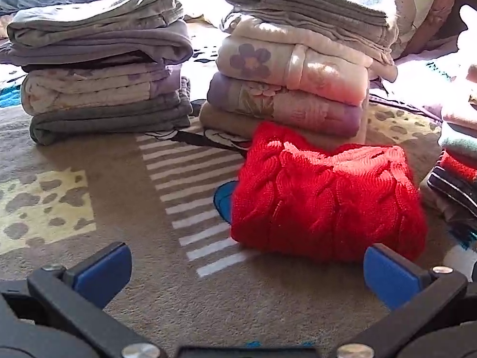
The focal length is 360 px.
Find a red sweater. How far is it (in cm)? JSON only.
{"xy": [327, 197], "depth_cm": 33.3}
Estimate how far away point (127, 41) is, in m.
0.443
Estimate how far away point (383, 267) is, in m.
0.114
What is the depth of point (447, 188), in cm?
38.1
